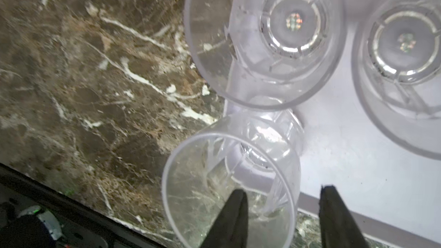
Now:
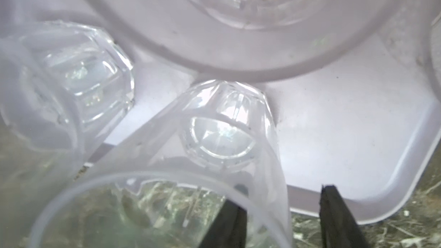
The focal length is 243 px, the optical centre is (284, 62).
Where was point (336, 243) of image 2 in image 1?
on the gripper
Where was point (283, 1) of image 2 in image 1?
[418, 86]
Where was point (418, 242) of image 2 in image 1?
out of view
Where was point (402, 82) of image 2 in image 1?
out of view
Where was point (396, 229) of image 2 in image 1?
out of view
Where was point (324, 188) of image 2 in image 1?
on the gripper
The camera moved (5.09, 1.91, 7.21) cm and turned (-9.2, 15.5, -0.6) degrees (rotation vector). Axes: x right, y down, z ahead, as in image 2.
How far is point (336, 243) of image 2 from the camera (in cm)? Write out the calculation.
Match in image 1: it moves with the camera, so can't triangulate
Depth by eye ≈ 7.0 cm
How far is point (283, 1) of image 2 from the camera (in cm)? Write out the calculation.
Match in image 1: (418, 86)
Lens distortion: small
Without the rotation = (418, 86) rotated by (9.2, -15.5, 0.6) degrees = (341, 47)
Shift in x = 341 - 283 = 58 px
Pixels from centre = 341 - 284 = 57 px
Depth = (focal length × move right - pixels from centre × move ahead) / shift = (243 × 5.09 - 57 × 7.21) / 58 = (1236.87 - 410.97) / 58 = 825.9 / 58 = 14.2 cm
